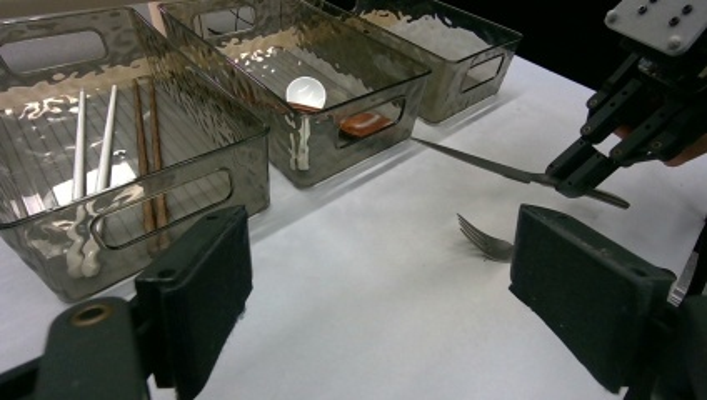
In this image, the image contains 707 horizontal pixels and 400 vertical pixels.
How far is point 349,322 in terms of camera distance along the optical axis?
0.24 metres

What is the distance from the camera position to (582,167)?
0.27m

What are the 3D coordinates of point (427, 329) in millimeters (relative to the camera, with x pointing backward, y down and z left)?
(-240, 86, -50)

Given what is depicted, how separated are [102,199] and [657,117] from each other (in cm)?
34.6

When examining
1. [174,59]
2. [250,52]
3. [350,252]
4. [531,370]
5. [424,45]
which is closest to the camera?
[531,370]

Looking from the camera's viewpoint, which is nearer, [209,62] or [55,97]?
[209,62]

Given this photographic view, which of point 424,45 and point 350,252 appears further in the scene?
point 424,45

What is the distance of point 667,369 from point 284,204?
26.8cm

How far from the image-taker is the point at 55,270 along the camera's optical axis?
0.20 m

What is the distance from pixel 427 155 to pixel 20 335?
0.34 m

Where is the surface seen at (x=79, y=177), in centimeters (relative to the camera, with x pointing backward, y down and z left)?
(-28.9, -1.9, 22.1)

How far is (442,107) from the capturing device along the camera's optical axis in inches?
15.70

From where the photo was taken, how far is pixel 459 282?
0.27 meters

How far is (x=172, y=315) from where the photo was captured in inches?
2.47

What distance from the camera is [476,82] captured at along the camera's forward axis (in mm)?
423

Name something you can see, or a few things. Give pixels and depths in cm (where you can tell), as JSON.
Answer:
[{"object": "fork", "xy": [484, 242], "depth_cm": 29.4}, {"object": "knife", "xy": [492, 167]}]

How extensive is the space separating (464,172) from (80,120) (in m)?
0.37

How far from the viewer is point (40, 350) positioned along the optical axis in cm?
20.3
